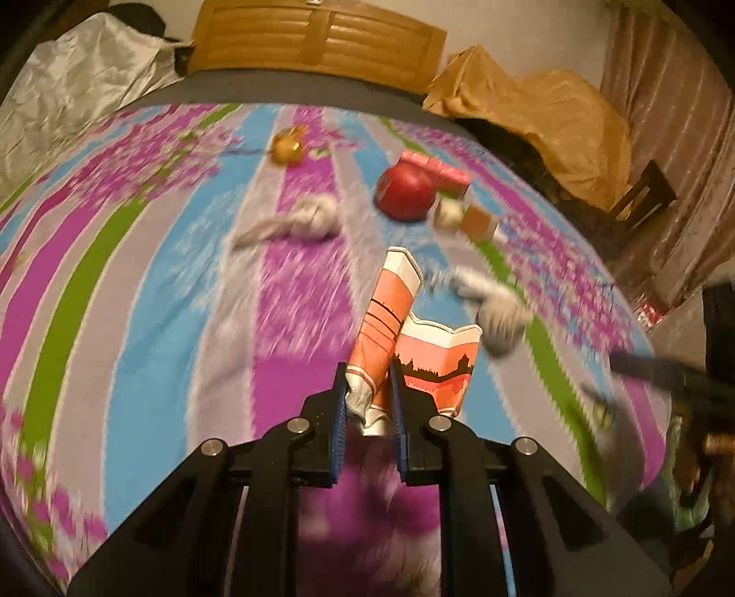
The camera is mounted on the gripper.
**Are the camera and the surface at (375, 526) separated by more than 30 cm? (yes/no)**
No

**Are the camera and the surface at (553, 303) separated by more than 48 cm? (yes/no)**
No

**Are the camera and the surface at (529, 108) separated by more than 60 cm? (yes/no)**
Yes

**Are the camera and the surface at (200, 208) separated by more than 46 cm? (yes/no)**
No

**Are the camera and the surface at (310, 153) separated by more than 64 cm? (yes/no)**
No

